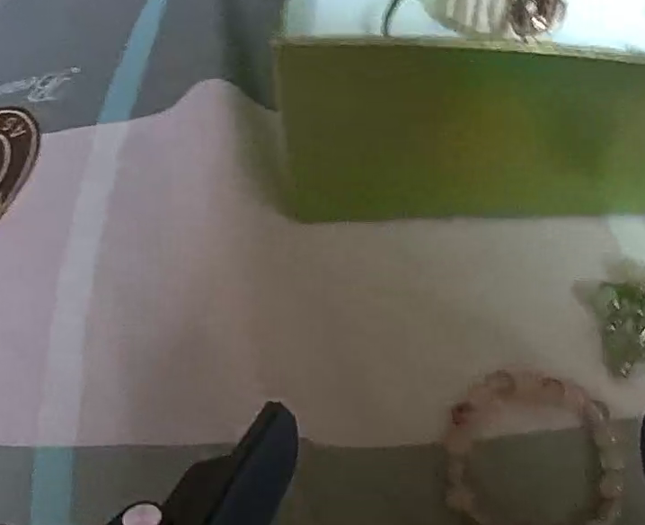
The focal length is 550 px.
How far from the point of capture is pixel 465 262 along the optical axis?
0.17 metres

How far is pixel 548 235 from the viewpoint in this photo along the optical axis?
0.18 meters

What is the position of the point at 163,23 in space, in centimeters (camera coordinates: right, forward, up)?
(-8.8, 25.9, 11.9)

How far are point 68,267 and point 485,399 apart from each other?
0.15 m

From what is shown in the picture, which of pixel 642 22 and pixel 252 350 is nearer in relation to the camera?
pixel 252 350

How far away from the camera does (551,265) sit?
0.566ft

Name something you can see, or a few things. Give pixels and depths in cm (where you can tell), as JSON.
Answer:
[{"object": "pink bracelet", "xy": [530, 471]}, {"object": "green box", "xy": [557, 143], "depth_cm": 15.0}, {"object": "bed", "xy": [18, 323], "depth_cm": 17.4}]

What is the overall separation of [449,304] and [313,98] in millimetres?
75

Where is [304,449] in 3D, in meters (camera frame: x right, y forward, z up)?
(-0.006, 0.147, -0.051)

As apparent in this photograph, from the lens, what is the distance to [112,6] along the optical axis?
10.85 inches

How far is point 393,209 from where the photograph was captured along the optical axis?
18.0 centimetres

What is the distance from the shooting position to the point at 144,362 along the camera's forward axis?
0.16 metres

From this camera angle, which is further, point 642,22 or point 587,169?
point 642,22

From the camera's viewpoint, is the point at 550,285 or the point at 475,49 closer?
the point at 475,49

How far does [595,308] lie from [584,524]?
0.232ft

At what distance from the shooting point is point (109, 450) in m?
0.15

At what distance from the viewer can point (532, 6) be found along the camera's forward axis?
216 mm

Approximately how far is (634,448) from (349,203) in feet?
0.38
